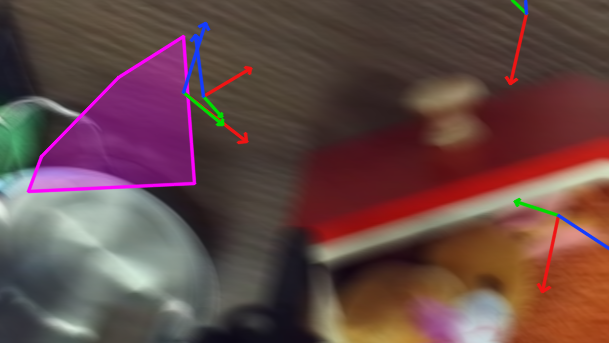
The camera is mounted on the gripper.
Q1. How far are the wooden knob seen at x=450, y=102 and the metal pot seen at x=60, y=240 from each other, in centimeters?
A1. 18.3

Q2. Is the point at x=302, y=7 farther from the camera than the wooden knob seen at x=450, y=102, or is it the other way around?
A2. point at x=302, y=7

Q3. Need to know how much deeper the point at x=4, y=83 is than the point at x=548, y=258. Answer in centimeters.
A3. 7.2

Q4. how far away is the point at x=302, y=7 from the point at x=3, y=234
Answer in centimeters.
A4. 15.7

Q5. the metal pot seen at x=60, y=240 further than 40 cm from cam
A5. No.

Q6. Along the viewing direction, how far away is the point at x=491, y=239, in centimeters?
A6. 18.3

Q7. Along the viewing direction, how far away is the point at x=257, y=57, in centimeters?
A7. 26.8

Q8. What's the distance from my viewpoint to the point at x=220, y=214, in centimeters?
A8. 29.5

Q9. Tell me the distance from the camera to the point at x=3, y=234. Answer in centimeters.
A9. 29.8

